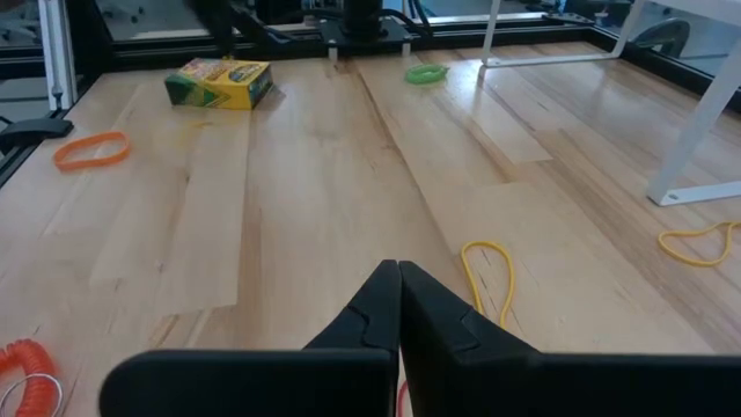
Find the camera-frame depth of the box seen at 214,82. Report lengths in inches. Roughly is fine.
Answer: Roughly 16 in from the viewpoint.
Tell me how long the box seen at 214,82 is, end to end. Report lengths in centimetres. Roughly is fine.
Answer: Somewhere around 11 cm.
